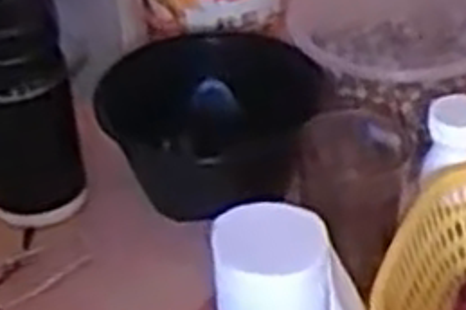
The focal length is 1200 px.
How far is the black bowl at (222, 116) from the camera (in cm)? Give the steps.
Edge pixels: (93, 100), (321, 100)
Actual span ≈ 17.1 cm
Apparent span = 321 - 93 = 228 px
Depth = focal length × actual span / apparent span = 1200 × 17.1 / 228 = 90.0 cm
